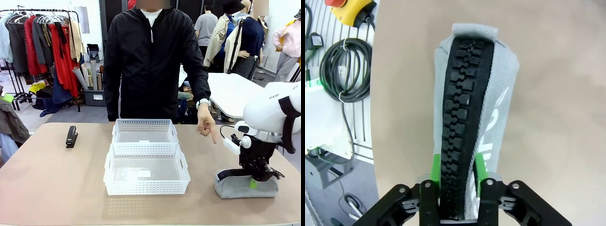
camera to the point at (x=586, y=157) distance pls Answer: 17.3 centimeters
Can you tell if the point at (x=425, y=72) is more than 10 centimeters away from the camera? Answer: Yes
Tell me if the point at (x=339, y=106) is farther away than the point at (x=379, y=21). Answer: Yes
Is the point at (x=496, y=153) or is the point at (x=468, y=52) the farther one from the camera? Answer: The point at (x=496, y=153)
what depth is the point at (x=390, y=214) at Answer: 8.1 centimeters
